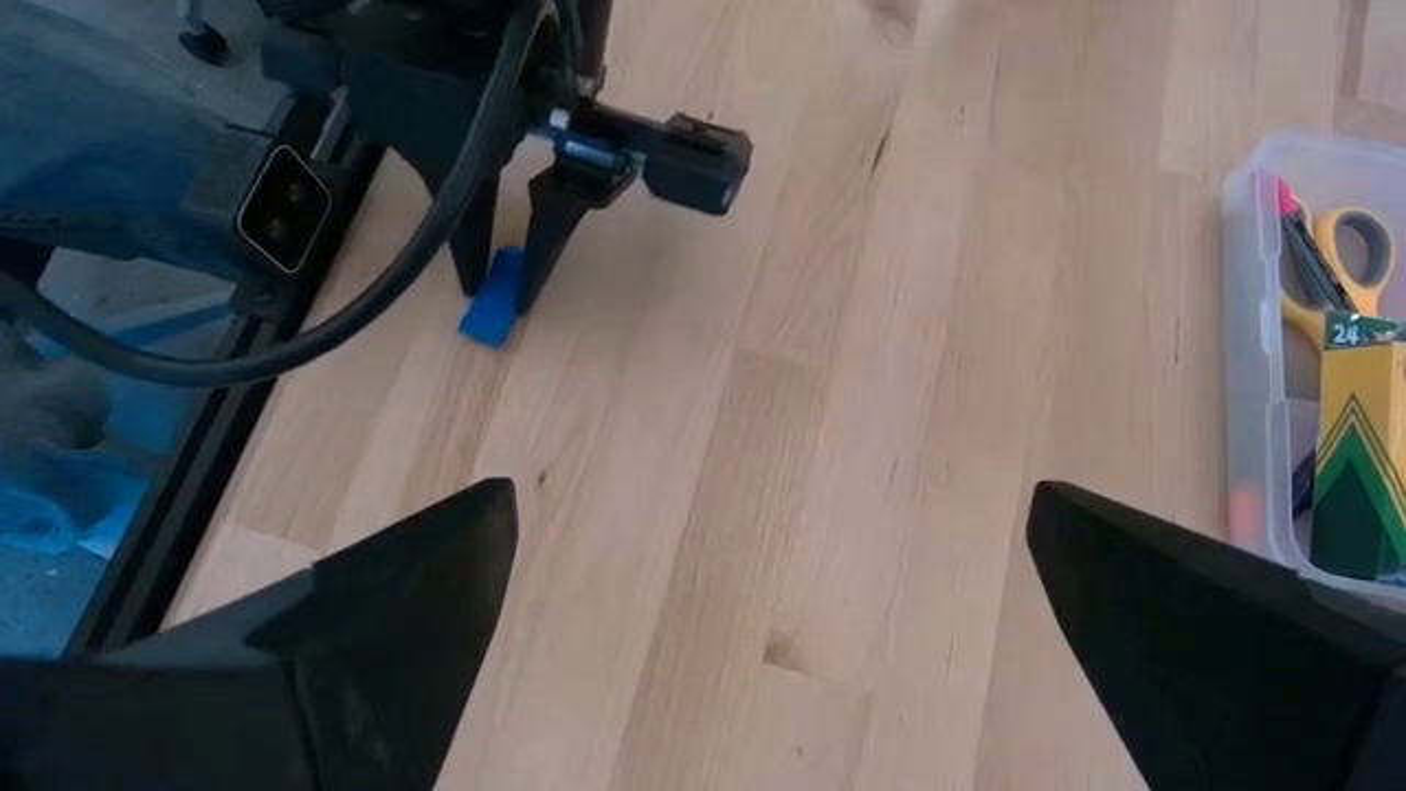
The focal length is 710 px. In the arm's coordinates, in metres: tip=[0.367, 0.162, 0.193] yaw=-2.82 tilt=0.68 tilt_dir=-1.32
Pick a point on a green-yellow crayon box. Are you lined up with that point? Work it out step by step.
Green-yellow crayon box: pixel (1363, 449)
Spot straight below the gripper: (697, 587)
Error right in the picture ~ 0.274 m
Error up in the picture ~ 0.053 m
Picture right, in the arm's axes = (cos(yaw), sin(yaw)) = (cos(-2.82), sin(-2.82)) = (-0.949, -0.316)
Picture up, in the arm's axes = (-sin(yaw), cos(yaw)) = (0.316, -0.949)
Move = error right * picture right + error up * picture up = 0.274 * (-0.949, -0.316) + 0.053 * (0.316, -0.949) = (-0.243, -0.137) m
Target = tip + move = (0.367, 0.162) + (-0.243, -0.137) = (0.124, 0.025) m
Distance to move = sqrt((-0.243)**2 + (-0.137)**2) = 0.279 m
Lined up (within 0.02 m)? 0.279 >= 0.02, so no
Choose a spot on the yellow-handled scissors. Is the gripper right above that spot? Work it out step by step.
Yellow-handled scissors: pixel (1345, 247)
Spot straight below the gripper: (697, 587)
Error right in the picture ~ 0.332 m
Error up in the picture ~ 0.169 m
Picture right, in the arm's axes = (cos(yaw), sin(yaw)) = (cos(-2.82), sin(-2.82)) = (-0.949, -0.316)
Picture up, in the arm's axes = (-sin(yaw), cos(yaw)) = (0.316, -0.949)
Move = error right * picture right + error up * picture up = 0.332 * (-0.949, -0.316) + 0.169 * (0.316, -0.949) = (-0.262, -0.265) m
Target = tip + move = (0.367, 0.162) + (-0.262, -0.265) = (0.105, -0.103) m
Distance to move = sqrt((-0.262)**2 + (-0.265)**2) = 0.373 m
Lined up (within 0.02 m)? 0.373 >= 0.02, so no
